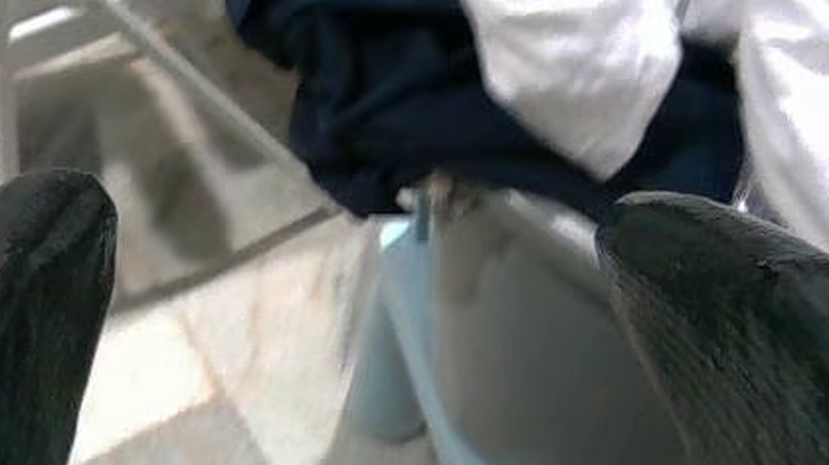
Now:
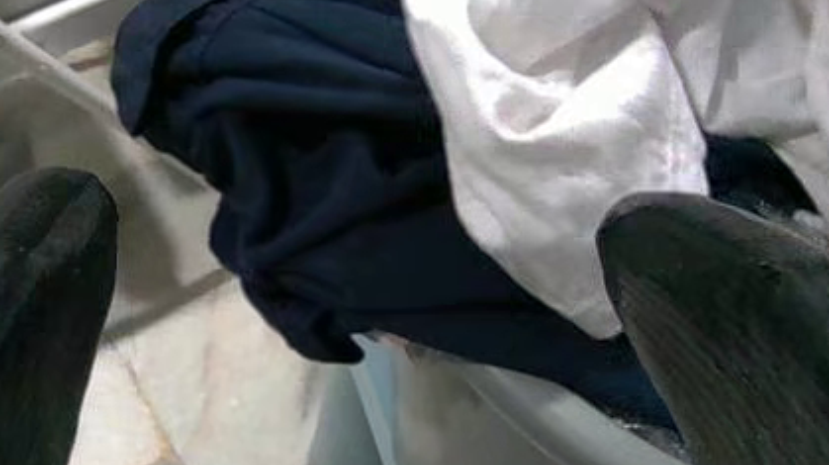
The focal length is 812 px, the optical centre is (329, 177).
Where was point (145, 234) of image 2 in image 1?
[201, 201]
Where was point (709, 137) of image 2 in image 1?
[681, 36]
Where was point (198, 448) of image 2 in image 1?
[245, 391]
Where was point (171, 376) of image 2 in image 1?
[221, 329]
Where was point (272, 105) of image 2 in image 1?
[355, 4]
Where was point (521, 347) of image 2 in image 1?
[536, 177]
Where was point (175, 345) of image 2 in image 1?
[225, 301]
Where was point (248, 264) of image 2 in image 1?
[327, 136]
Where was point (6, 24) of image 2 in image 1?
out of view
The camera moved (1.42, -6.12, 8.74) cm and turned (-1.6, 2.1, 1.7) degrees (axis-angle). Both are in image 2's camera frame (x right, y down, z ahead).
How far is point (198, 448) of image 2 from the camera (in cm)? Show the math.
Match in image 1: (245, 391)
Lens distortion: small
With the camera's turn undone = (245, 391) rotated by (1.6, -2.1, -1.7) degrees = (222, 371)
Disparity in y = 371 - 448 = -77 px
Pixels from centre = 371 - 177 = 194 px
Depth = (focal length * move down - pixels from centre * move ahead) / disparity = (812 * (-6.12) - 194 * 8.74) / (-77) = (-4969.44 - 1695.56) / (-77) = -6665 / (-77) = 86.6 cm
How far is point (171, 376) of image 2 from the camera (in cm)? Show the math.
Match in image 1: (221, 329)
Lens distortion: small
With the camera's turn undone = (221, 329) rotated by (1.6, -2.1, -1.7) degrees = (195, 310)
Disparity in y = 310 - 376 = -66 px
Pixels from centre = 310 - 177 = 133 px
Depth = (focal length * move down - pixels from centre * move ahead) / disparity = (812 * (-6.12) - 133 * 8.74) / (-66) = (-4969.44 - 1162.42) / (-66) = -6131.86 / (-66) = 92.9 cm
